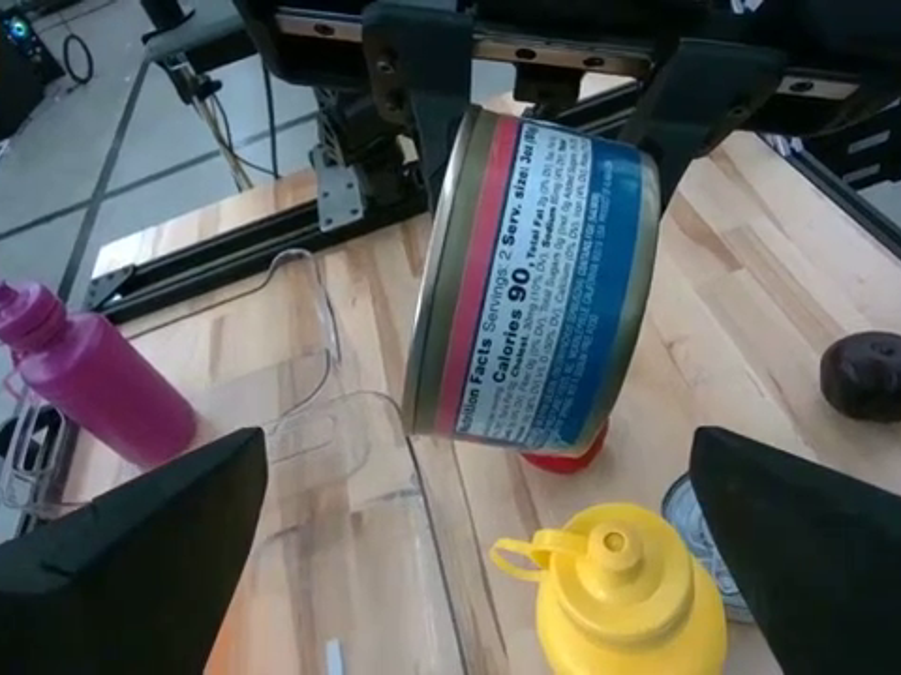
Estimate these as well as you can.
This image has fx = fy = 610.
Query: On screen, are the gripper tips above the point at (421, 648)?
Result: Yep.
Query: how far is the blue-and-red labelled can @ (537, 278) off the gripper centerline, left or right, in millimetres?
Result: 12 millimetres right to line up with the blue-and-red labelled can @ (537, 278).
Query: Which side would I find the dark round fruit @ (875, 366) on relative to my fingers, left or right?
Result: Going by the photo, right.
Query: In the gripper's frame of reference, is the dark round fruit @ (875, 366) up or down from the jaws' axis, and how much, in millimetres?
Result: The up/down offset of the dark round fruit @ (875, 366) from the tool axis, in the gripper frame, is 79 millimetres down.
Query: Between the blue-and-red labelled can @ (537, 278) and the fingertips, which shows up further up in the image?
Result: In the image, the blue-and-red labelled can @ (537, 278) appears further up.
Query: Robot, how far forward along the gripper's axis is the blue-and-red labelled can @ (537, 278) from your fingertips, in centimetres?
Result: About 2.2 centimetres.
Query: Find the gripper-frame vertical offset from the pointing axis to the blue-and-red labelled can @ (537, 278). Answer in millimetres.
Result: The TCP, moving up or down in the tool frame to center on the blue-and-red labelled can @ (537, 278), needs to go 26 millimetres up.
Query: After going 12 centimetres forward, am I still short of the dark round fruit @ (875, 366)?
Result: Yep
